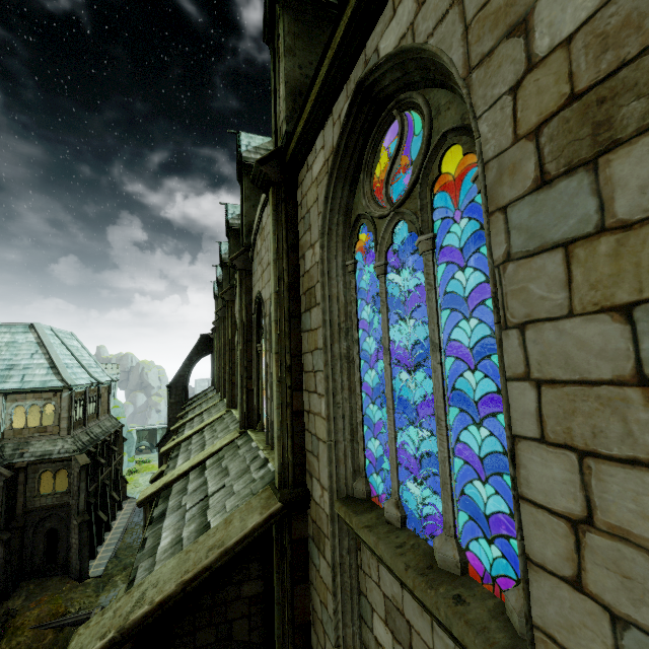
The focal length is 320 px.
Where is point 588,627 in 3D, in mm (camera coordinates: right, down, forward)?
(1316, 1508, 1616)

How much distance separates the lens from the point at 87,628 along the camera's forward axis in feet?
15.9

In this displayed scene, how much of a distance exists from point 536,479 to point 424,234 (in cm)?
241

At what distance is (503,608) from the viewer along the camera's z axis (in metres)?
2.50

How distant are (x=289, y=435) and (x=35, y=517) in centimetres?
3174

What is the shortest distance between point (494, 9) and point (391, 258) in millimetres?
3805

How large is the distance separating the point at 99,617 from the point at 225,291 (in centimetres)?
1402

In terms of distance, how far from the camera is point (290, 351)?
6.00 meters

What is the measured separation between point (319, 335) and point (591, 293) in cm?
391

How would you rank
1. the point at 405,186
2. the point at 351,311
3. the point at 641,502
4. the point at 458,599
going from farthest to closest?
the point at 405,186
the point at 351,311
the point at 458,599
the point at 641,502

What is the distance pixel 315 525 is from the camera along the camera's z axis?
17.7 feet

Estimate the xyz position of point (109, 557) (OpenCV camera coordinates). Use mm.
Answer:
(-18365, 19835, 27656)

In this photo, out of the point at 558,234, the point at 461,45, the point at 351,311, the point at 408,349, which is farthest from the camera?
the point at 408,349

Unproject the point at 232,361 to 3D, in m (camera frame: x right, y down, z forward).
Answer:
(-4.86, 1.96, 17.19)

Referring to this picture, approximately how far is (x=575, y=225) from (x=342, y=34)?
3.87 m

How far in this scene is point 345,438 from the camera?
4.88 meters

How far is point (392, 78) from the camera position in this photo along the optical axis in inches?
144

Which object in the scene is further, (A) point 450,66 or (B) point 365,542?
(B) point 365,542

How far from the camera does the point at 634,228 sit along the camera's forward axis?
4.77 ft

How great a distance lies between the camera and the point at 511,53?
2.03 metres

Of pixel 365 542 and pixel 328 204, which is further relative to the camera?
pixel 328 204

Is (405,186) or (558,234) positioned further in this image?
(405,186)

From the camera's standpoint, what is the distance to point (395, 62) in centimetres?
337
